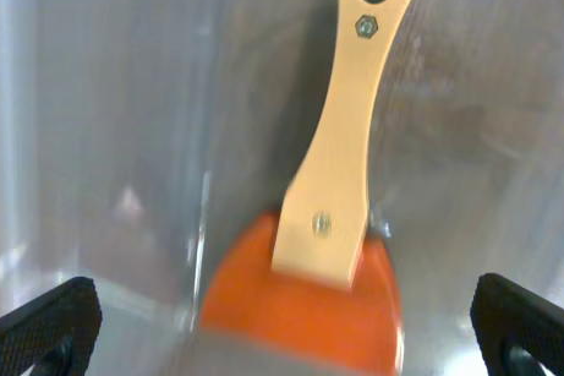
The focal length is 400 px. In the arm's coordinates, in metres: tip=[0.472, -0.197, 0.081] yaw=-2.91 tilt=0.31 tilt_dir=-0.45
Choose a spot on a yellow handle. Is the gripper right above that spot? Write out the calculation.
Yellow handle: at (324, 217)
Going straight down, the gripper lands at: (325, 203)
Offset right in the picture: about 0.000 m
Offset up in the picture: about -0.005 m
Picture right, in the arm's axes = (cos(yaw), sin(yaw)) = (cos(-2.91), sin(-2.91)) = (-0.973, -0.230)
Picture up, in the arm's axes = (-sin(yaw), cos(yaw)) = (0.230, -0.973)
Move = offset right * picture right + offset up * picture up = 0.000 * (-0.973, -0.230) + (-0.005) * (0.230, -0.973) = (-0.001, 0.005) m
Target = tip + move = (0.472, -0.197) + (-0.001, 0.005) = (0.471, -0.192) m
Distance to move = sqrt((-0.001)^2 + 0.005^2) = 0.005 m
Lined up (within 0.02 m)? 0.005 < 0.02, so yes
